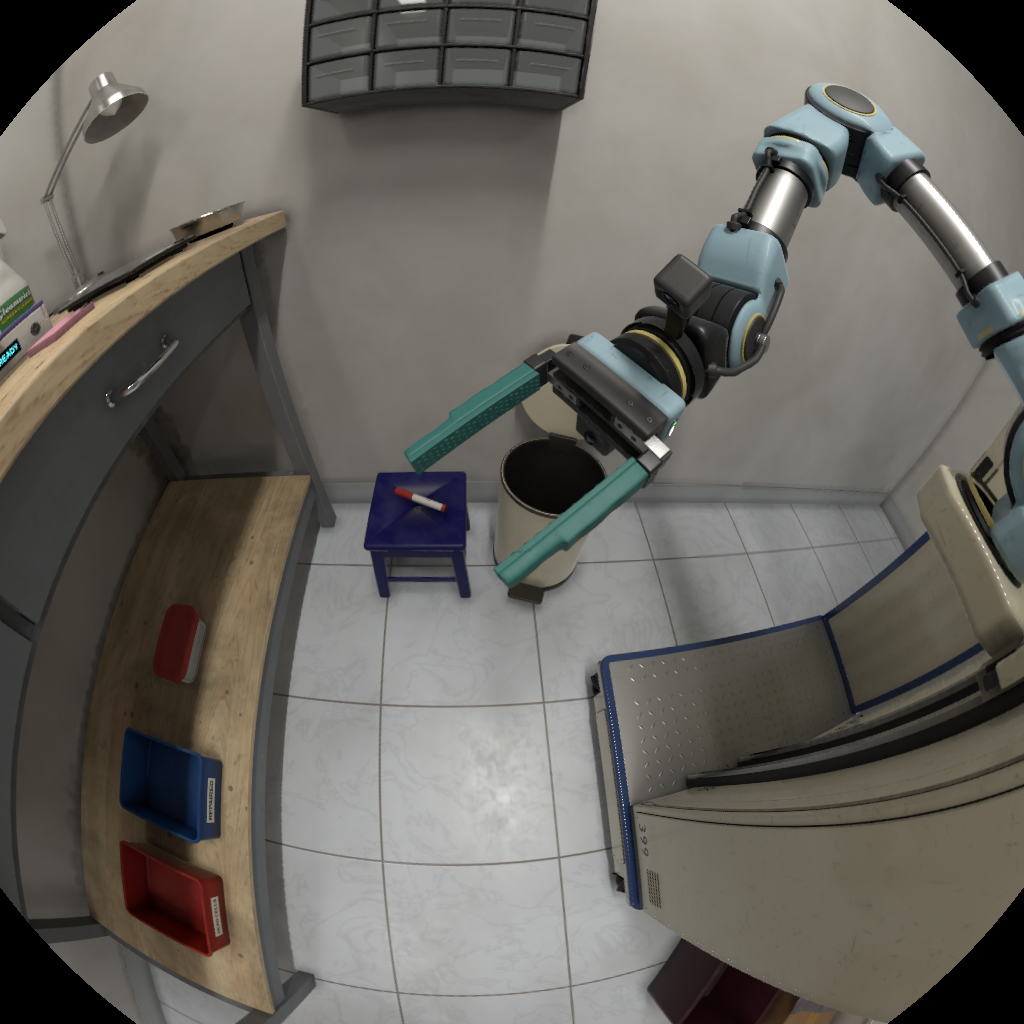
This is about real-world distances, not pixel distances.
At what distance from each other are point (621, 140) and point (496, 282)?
39.5 cm

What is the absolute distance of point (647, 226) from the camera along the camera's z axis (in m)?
0.585

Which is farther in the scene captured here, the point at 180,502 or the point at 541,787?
the point at 180,502

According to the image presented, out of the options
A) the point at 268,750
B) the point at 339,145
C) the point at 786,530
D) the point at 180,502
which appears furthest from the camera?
the point at 786,530

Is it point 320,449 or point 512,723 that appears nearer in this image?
point 512,723

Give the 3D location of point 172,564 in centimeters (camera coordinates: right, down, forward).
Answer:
(-87.2, 13.5, 70.4)

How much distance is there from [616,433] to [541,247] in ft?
2.006

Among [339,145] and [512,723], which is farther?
[512,723]

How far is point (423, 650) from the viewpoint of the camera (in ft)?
3.004

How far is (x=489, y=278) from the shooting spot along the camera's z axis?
0.677 m

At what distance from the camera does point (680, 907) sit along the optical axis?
0.313 metres

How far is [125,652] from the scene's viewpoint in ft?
1.762

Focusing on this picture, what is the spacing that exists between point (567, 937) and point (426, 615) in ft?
3.043

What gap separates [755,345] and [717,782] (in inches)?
27.39

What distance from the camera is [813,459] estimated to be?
116.6 cm

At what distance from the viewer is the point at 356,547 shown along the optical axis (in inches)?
42.65

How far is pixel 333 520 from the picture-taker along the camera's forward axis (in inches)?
43.73

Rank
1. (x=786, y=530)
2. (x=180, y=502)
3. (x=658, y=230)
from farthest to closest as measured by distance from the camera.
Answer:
(x=786, y=530) → (x=180, y=502) → (x=658, y=230)

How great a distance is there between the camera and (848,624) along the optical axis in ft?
2.471

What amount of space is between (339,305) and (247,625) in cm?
71.0

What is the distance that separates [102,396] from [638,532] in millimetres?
1324

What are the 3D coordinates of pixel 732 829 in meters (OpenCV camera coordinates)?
(0.258, 0.371, 0.284)

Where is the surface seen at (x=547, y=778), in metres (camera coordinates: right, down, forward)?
(0.083, 0.620, 0.739)
